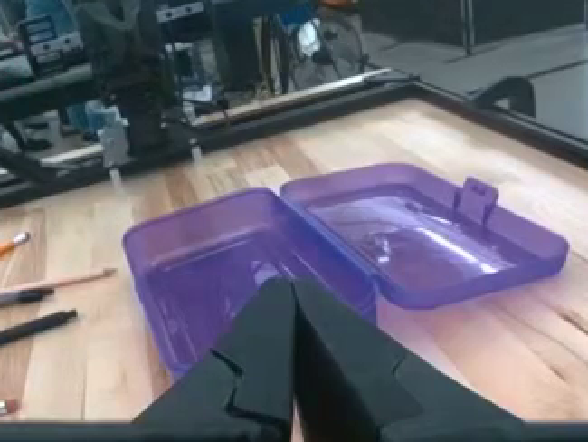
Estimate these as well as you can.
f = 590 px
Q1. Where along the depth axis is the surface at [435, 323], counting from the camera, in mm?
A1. 390 mm

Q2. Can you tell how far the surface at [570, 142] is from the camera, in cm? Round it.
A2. 57 cm

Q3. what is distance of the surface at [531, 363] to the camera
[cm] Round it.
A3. 35 cm

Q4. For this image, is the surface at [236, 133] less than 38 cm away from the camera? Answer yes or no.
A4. no

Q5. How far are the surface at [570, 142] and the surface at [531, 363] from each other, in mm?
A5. 293 mm

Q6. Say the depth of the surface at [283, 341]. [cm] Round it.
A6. 8 cm

